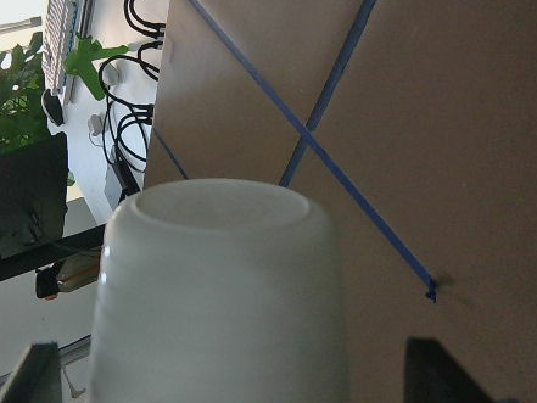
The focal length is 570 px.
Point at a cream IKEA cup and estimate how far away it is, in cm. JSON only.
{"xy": [218, 343], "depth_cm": 14.4}
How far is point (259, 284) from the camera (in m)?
0.150
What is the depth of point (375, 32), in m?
0.383
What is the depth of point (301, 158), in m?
0.503
